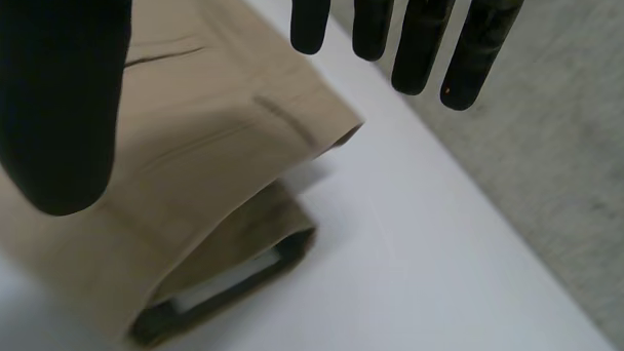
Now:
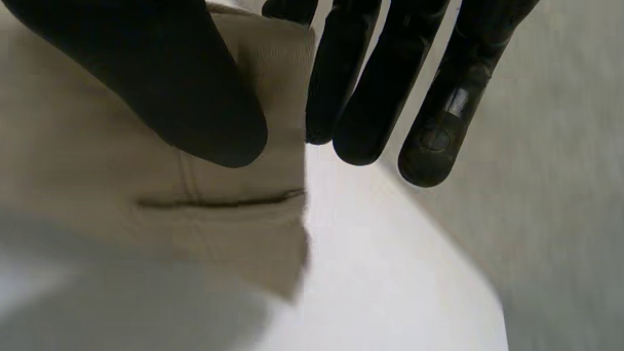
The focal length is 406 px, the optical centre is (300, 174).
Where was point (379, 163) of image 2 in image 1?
[503, 219]
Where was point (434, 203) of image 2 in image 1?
[568, 270]
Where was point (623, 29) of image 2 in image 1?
out of view
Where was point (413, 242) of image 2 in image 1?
[544, 317]
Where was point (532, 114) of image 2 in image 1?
out of view
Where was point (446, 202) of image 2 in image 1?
[584, 271]
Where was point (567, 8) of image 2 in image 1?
out of view
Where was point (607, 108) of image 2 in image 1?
out of view
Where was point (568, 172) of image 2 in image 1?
out of view
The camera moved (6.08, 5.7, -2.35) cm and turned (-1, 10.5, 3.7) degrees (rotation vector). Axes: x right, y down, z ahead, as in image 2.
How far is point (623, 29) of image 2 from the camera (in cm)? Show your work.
In image 1: out of view, so can't triangulate
Estimated depth ~ 51.0 cm
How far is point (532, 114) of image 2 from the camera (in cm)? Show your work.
In image 1: out of view, so can't triangulate
Estimated depth ~ 57.0 cm
